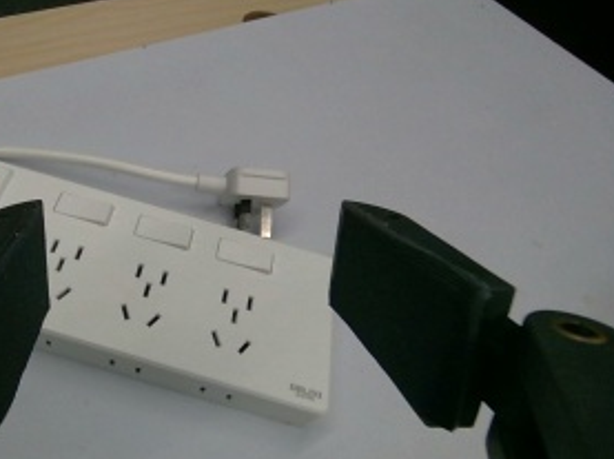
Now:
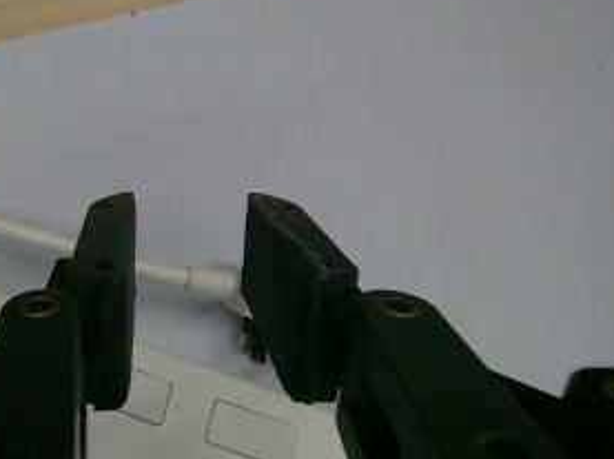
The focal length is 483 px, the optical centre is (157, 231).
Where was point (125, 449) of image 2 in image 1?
[168, 260]
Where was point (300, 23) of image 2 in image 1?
[257, 48]
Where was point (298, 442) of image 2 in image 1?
[272, 258]
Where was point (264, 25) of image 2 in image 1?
[233, 50]
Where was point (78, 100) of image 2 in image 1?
[114, 96]
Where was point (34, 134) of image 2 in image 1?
[88, 115]
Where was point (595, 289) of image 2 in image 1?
[471, 197]
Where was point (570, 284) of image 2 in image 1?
[454, 195]
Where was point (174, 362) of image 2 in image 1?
[192, 219]
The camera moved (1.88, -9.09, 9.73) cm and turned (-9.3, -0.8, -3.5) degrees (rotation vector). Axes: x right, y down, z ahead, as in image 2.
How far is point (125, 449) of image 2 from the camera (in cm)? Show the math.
Same point in image 1: (168, 260)
Lens distortion: small
Without the rotation = (168, 260) rotated by (9.3, 0.8, 3.5) degrees = (175, 182)
Parallax in y = 182 - 449 = -267 px
Pixels from centre = 182 - 231 = -49 px
Depth = (focal length · move down - pixels from centre · move ahead) / parallax = (483 · (-9.09) - (-49) · 9.73) / (-267) = (-4390.47 - (-476.77)) / (-267) = -3913.7 / (-267) = 14.7 cm
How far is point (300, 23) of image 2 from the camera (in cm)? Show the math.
Same point in image 1: (257, 48)
Lens distortion: small
Without the rotation = (257, 48) rotated by (9.3, 0.8, 3.5) degrees = (287, -42)
Parallax in y = -42 - 23 = -65 px
Pixels from centre = -42 - 231 = -273 px
Depth = (focal length · move down - pixels from centre · move ahead) / parallax = (483 · (-9.09) - (-273) · 9.73) / (-65) = (-4390.47 - (-2656.29)) / (-65) = -1734.18 / (-65) = 26.7 cm
